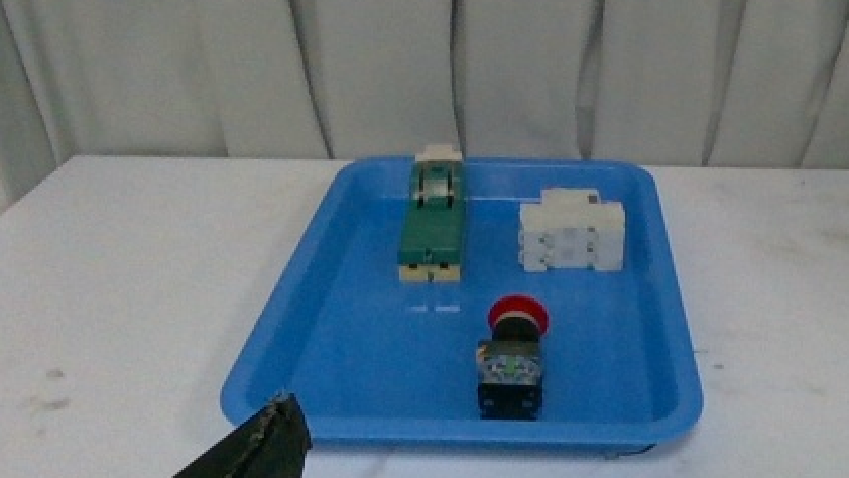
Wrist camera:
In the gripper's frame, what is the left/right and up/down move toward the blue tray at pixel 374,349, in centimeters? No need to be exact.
Left: 12 cm, then down: 25 cm.
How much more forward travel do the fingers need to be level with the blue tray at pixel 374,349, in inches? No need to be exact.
13 in.
